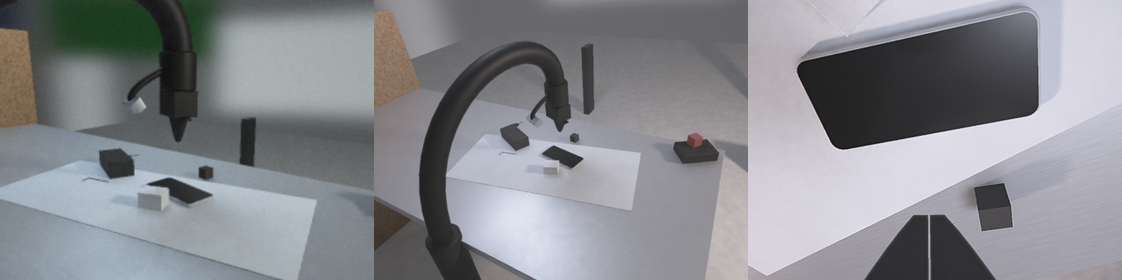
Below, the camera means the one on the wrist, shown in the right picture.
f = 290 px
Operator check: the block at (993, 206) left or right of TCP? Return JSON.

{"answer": "right"}

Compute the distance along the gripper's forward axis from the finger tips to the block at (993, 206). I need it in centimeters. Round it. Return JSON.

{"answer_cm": 9}

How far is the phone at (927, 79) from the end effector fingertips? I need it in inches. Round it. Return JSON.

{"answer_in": 4}

